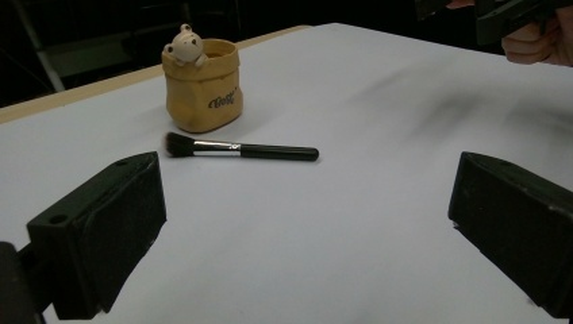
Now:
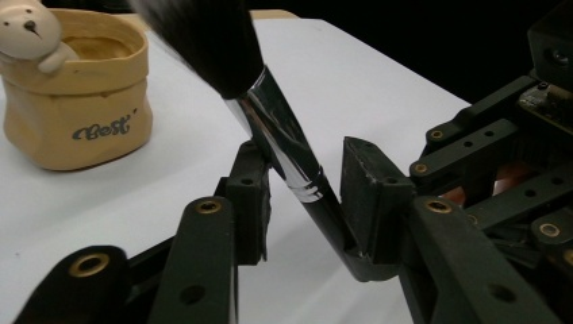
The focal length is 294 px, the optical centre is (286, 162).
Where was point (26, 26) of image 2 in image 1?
[192, 42]
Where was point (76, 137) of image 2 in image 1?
[210, 106]
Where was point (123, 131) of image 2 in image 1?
[231, 102]
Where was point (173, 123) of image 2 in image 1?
[253, 102]
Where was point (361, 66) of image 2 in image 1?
[375, 45]
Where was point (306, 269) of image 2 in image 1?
[362, 156]
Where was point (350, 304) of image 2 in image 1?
[396, 168]
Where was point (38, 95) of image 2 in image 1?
[193, 82]
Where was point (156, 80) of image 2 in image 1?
hidden
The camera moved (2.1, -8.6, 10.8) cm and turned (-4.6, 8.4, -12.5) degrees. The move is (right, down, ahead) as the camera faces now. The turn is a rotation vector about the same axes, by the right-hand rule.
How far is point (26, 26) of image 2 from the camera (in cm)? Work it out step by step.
In image 1: (192, 42)
Lens distortion: small
With the camera's turn undone = (192, 42) rotated by (4.6, -8.4, 12.5) degrees = (172, -18)
Shift in x = 172 − 26 = 146 px
Pixels from centre = 172 − 286 = -114 px
Depth = (focal length × move right − pixels from centre × move ahead) ÷ shift = (294 × 2.1 − (-114) × 10.8) ÷ 146 = (617.4 − (-1231.2)) ÷ 146 = 1848.6 ÷ 146 = 12.7 cm
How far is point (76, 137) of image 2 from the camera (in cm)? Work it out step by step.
In image 1: (210, 106)
Lens distortion: small
With the camera's turn undone = (210, 106) rotated by (4.6, -8.4, 12.5) degrees = (178, 57)
Shift in x = 178 − 76 = 102 px
Pixels from centre = 178 − 286 = -108 px
Depth = (focal length × move right − pixels from centre × move ahead) ÷ shift = (294 × 2.1 − (-108) × 10.8) ÷ 102 = (617.4 − (-1166.4)) ÷ 102 = 1783.8 ÷ 102 = 17.5 cm
